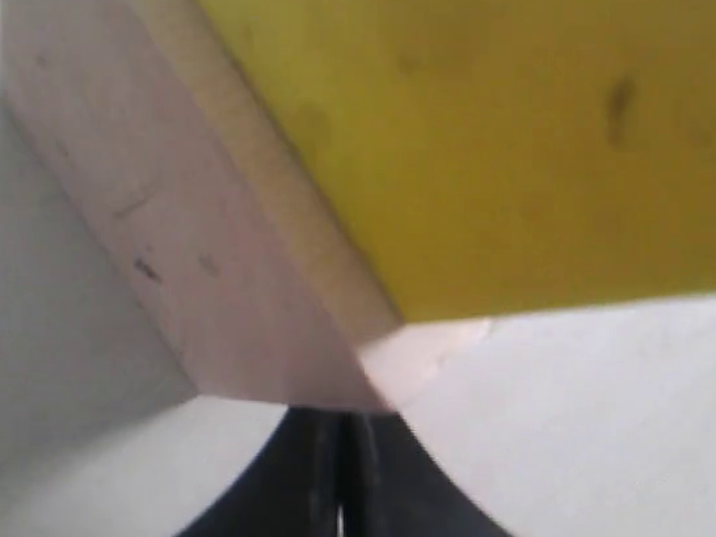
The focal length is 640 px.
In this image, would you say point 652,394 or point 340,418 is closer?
point 340,418

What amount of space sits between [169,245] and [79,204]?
0.142 ft

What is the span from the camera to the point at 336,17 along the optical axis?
5.6cm

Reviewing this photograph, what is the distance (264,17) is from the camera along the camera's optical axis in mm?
63

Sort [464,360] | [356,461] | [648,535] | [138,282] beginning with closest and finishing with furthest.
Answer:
[356,461], [138,282], [464,360], [648,535]

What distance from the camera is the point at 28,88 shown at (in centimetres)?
11.4

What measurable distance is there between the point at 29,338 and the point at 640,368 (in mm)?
189

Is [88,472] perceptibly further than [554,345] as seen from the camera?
No

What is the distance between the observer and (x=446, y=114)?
5.2cm

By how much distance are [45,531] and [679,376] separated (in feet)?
0.674

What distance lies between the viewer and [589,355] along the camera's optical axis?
213mm

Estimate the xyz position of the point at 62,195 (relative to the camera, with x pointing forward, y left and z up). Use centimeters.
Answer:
(13.8, 6.4, 1.6)

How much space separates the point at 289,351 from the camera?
0.087m

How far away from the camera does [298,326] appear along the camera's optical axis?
79mm

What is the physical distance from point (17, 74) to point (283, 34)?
0.076 meters

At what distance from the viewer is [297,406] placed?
3.88 inches

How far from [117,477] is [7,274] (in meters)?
0.048

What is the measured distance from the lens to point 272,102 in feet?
0.227

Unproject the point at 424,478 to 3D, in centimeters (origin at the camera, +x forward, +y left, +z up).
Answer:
(8.1, -0.8, -2.6)

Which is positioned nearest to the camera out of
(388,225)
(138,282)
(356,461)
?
(388,225)

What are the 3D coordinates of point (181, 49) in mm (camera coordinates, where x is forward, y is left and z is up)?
(69, 19, 24)

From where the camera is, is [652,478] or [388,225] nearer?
[388,225]
